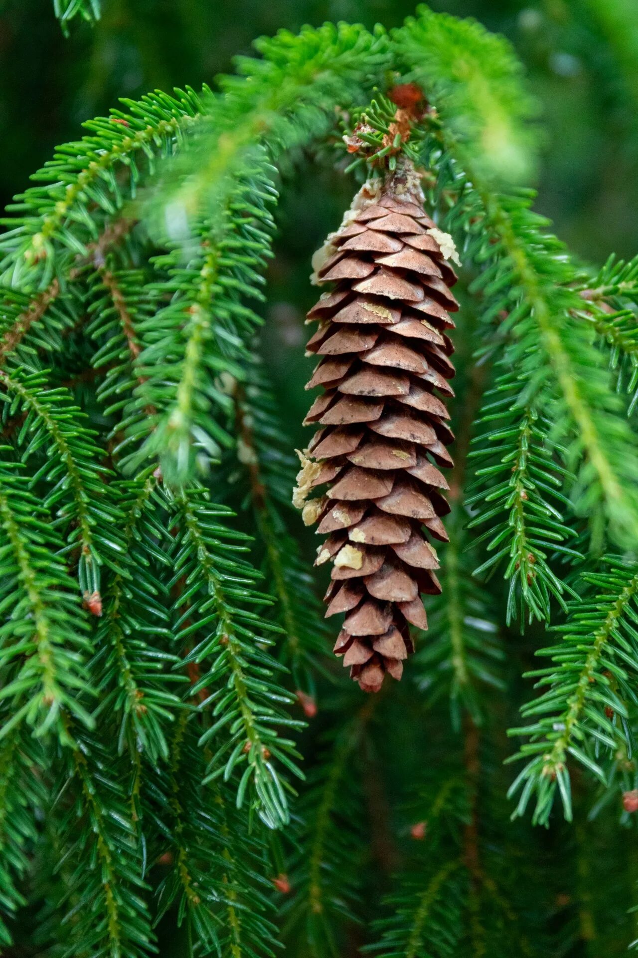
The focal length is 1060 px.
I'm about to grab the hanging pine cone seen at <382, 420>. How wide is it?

3.5 cm

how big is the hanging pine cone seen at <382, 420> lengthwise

12.2 cm

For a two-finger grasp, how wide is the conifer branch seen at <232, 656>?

2.1 cm

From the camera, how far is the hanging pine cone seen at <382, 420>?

25.0 cm

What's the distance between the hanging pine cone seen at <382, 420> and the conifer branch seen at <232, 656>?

6.6 cm

